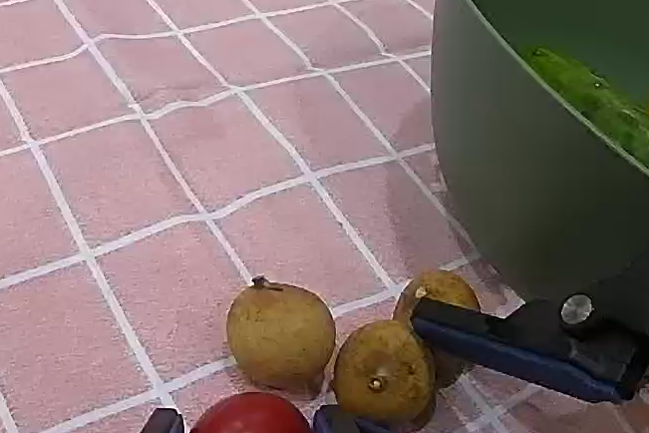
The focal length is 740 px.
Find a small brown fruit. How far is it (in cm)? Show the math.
Pixel: (282, 327)
Edge pixels: (226, 322), (333, 350)
Span in the image = sqrt((333 - 226)^2 + (350 - 322)^2) = 111 px
Real span: about 2.7 cm
Depth = focal length * real span / span in the image = 740 * 2.7 / 111 = 18.0 cm
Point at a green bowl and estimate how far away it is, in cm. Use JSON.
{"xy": [558, 210], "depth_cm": 17.2}
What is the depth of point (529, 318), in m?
0.15
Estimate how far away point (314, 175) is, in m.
0.24
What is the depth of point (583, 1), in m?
0.28
